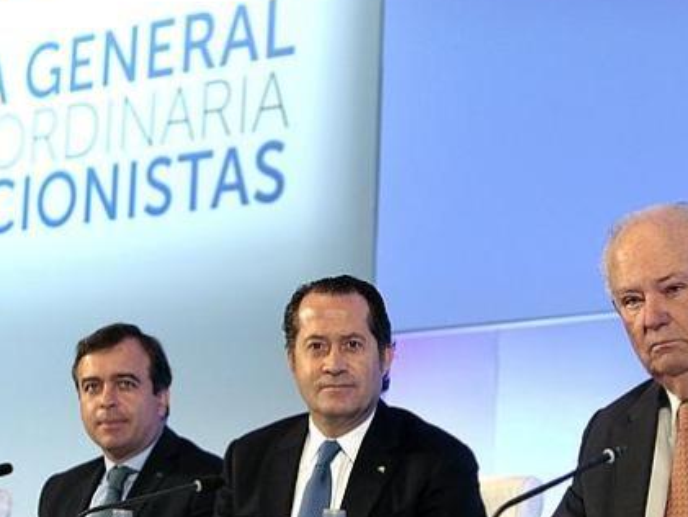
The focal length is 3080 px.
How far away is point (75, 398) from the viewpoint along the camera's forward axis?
981 centimetres

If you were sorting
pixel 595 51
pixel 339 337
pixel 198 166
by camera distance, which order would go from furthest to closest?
pixel 198 166
pixel 595 51
pixel 339 337

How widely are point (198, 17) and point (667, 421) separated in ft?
14.8

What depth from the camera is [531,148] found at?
809cm

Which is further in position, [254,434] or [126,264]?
[126,264]

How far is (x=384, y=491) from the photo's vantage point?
6.16 meters

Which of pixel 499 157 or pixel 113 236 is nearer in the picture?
pixel 499 157

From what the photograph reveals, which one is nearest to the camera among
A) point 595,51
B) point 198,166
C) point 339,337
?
point 339,337

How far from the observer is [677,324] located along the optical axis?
5024 millimetres

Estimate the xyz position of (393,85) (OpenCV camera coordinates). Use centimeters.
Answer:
(14, -48, 867)

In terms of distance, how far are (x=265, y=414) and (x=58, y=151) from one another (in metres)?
1.48

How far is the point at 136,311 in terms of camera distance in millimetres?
9629

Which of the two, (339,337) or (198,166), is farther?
(198,166)

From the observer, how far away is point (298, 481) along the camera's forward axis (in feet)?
20.9

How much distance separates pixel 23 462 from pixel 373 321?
3.71 meters

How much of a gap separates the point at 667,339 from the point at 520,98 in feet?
10.4

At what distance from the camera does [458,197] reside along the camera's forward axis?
8.31 m

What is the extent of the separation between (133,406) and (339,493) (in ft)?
5.11

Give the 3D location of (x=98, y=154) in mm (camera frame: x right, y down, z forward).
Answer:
(-778, -330, 9799)

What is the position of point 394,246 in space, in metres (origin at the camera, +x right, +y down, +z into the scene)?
(0.14, -0.03, 8.53)

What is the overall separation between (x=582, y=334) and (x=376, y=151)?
3.66 feet

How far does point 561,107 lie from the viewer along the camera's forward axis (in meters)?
8.01

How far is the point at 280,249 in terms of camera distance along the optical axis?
911 cm
